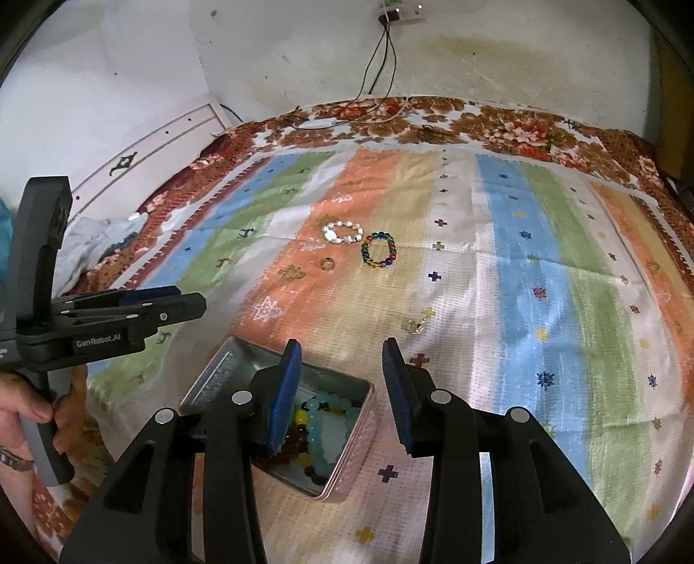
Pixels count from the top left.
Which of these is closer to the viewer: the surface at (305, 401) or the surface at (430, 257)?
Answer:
the surface at (305, 401)
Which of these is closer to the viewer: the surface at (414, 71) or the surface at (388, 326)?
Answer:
the surface at (388, 326)
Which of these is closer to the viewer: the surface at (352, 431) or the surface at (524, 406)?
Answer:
the surface at (352, 431)
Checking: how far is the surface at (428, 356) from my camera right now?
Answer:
roughly 24.9 centimeters
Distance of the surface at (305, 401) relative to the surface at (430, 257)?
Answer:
roughly 23.6 centimeters
